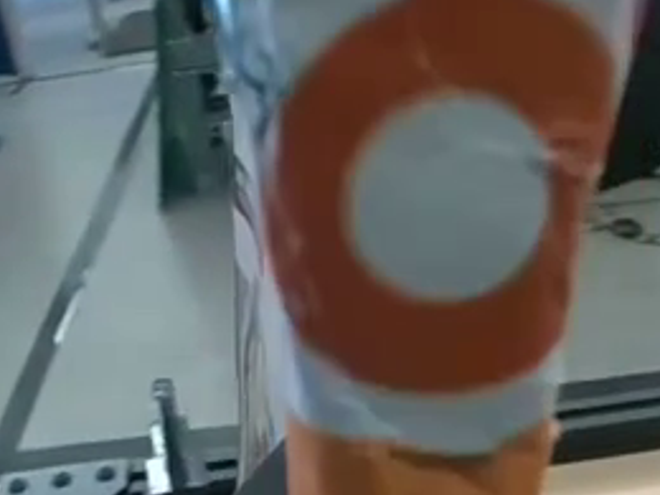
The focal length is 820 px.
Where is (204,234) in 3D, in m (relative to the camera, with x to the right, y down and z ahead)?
(-0.415, -0.039, 2.679)

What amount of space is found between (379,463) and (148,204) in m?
2.981

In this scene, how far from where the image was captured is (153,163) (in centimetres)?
330.8

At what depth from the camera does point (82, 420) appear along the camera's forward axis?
1842 millimetres

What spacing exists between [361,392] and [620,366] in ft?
6.168

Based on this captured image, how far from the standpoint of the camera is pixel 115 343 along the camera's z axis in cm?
213.4

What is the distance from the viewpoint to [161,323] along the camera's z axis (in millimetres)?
2203

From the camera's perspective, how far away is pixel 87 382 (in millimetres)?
1983

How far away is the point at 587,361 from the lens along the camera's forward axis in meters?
1.842

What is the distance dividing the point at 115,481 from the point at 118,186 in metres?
2.902

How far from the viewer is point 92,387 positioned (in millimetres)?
1957

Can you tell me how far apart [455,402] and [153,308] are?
2.293 metres

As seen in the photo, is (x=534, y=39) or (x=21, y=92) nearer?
(x=534, y=39)

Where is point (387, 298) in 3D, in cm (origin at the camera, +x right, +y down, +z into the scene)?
(0.3, 0.3, 5.1)

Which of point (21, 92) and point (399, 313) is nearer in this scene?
point (399, 313)

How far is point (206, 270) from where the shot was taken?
2.454 m

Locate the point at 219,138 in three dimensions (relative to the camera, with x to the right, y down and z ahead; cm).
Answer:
(-41.9, -40.3, 309.4)

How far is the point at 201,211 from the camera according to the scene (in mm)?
2854
